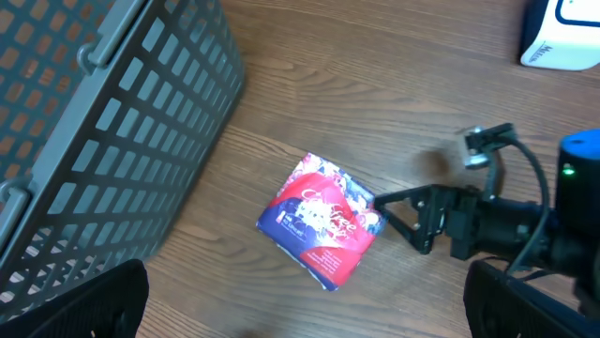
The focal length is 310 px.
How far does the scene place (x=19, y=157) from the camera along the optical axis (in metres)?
0.430

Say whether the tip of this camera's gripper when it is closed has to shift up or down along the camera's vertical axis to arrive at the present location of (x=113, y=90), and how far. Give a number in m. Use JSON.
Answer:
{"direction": "up", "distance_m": 0.093}

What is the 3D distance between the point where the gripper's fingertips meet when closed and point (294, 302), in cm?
35.5

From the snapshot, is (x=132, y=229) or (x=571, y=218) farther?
(x=132, y=229)

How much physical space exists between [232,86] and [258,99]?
0.215 feet

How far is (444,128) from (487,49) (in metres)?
0.133

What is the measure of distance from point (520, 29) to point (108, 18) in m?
0.508

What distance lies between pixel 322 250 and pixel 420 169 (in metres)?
0.178

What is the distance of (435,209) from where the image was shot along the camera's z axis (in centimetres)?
27.8

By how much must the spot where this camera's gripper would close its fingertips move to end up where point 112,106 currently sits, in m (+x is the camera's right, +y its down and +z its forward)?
(-0.146, -0.083, 0.141)

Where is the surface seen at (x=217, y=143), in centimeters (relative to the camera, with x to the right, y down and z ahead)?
(-12.8, -4.1, 47.1)

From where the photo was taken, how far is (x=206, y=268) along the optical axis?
44.4 cm

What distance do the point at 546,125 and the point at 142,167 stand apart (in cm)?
50.2

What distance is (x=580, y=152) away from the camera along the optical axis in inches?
8.42

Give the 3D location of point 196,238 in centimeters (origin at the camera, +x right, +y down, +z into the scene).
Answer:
(-15.6, 10.3, 45.4)

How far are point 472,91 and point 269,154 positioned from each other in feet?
0.996

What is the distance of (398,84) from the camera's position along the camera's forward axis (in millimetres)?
443

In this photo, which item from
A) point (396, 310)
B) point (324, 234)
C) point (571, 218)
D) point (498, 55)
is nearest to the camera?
point (571, 218)

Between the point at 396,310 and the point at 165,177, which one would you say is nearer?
the point at 165,177

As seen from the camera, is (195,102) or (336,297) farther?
(336,297)

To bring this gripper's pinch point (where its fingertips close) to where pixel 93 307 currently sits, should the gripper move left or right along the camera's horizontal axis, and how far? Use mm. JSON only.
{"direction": "left", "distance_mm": 48}

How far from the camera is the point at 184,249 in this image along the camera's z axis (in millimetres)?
454

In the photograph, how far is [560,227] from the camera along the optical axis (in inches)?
9.80

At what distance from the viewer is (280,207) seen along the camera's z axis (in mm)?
384

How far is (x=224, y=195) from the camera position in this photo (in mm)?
457

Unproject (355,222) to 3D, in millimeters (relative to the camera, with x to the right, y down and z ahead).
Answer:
(66, 63, 367)

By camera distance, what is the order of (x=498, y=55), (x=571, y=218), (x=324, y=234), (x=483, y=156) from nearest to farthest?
(x=571, y=218)
(x=483, y=156)
(x=324, y=234)
(x=498, y=55)
